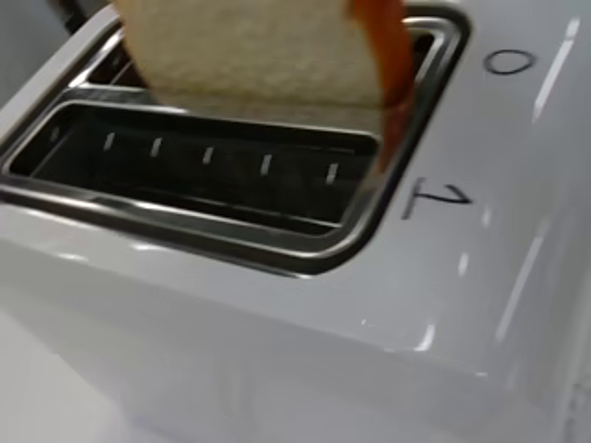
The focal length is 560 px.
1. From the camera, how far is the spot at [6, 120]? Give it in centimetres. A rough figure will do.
The camera is 23 cm from the spot at [6, 120].
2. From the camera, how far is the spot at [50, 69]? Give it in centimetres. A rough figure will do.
The camera is 24 cm from the spot at [50, 69].
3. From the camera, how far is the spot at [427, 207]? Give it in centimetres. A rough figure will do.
The camera is 14 cm from the spot at [427, 207].
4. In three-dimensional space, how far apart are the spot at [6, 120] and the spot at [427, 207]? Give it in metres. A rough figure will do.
roughly 0.18 m
